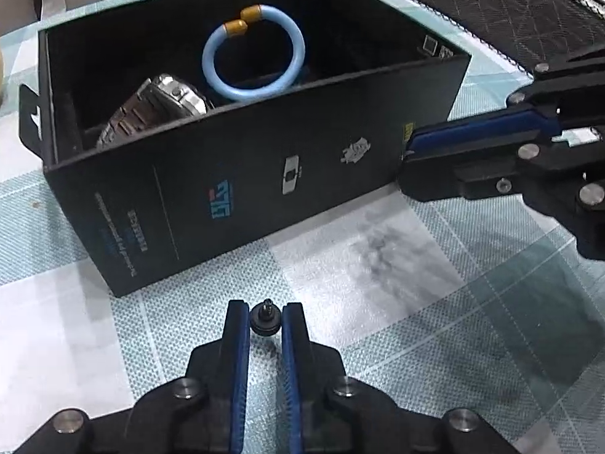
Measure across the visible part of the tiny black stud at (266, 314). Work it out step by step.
True size ≈ 1.3 cm
Edge pixels: (266, 299), (266, 336)
Apparent size = 336 - 299 = 37 px
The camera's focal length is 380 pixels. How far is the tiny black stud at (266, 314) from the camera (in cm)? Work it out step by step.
Distance from the camera = focal length * true size / apparent size = 380 * 1.3 / 37 = 13.4 cm
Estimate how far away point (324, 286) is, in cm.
15.1
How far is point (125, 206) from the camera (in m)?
0.110
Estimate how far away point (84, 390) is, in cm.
12.0
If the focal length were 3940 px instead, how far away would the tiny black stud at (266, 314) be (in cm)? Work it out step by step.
Distance from the camera = focal length * true size / apparent size = 3940 * 1.3 / 37 = 138.4 cm
